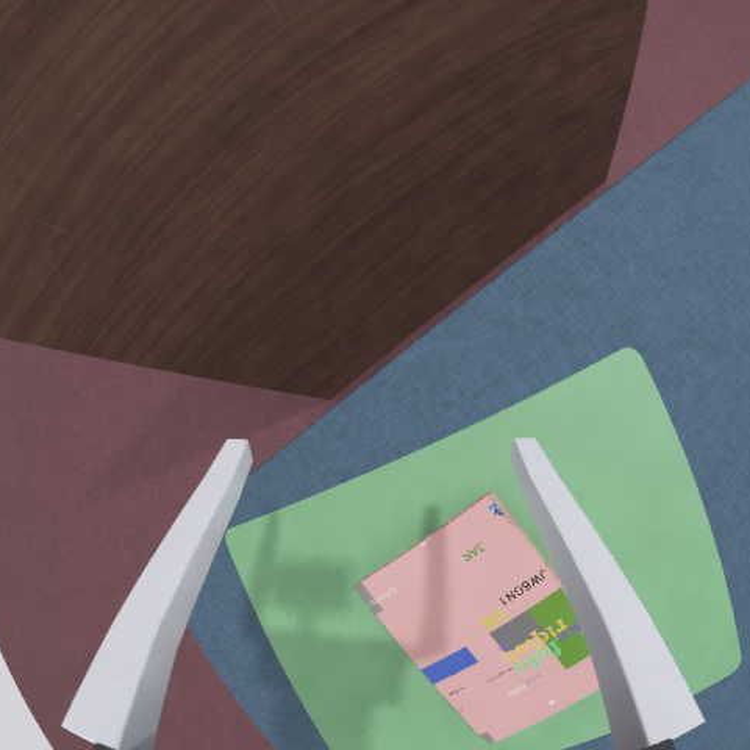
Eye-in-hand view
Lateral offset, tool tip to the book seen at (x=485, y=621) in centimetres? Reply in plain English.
The horizontal offset in the image from the tool tip to the book seen at (x=485, y=621) is 7.1 centimeters to the right.

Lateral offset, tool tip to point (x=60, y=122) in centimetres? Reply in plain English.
The horizontal offset in the image from the tool tip to point (x=60, y=122) is 27.6 centimeters to the left.

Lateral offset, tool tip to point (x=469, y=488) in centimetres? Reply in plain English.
The horizontal offset in the image from the tool tip to point (x=469, y=488) is 6.2 centimeters to the right.

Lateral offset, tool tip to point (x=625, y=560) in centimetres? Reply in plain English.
The horizontal offset in the image from the tool tip to point (x=625, y=560) is 17.3 centimeters to the right.

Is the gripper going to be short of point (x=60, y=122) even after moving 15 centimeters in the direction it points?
Yep

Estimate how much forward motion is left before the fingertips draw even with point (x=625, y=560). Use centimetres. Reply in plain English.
Projected onto the approach axis, the distance from the fingertips to point (x=625, y=560) comes to 2.6 centimeters.

